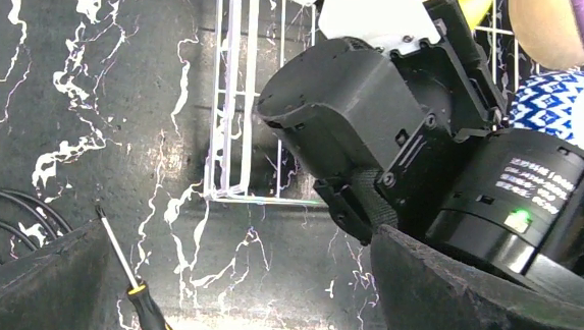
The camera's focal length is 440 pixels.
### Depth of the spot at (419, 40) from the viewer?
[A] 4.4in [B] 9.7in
B

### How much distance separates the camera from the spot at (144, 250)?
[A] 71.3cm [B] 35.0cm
B

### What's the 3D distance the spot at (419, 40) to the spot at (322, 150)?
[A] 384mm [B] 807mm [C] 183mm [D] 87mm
D

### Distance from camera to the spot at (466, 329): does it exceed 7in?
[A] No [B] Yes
A

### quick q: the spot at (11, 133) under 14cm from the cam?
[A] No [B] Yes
A

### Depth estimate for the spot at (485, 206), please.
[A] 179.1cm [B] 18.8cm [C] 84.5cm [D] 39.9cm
B

